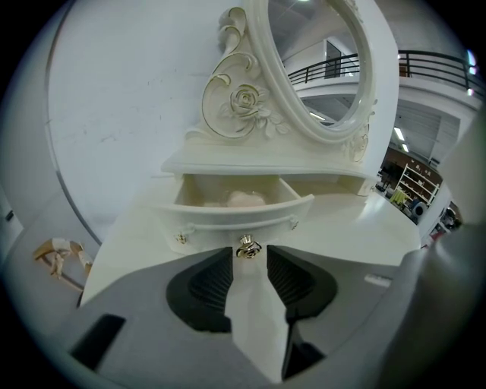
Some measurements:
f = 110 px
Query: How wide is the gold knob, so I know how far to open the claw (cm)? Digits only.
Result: 1.6
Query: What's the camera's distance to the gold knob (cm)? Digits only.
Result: 8.4
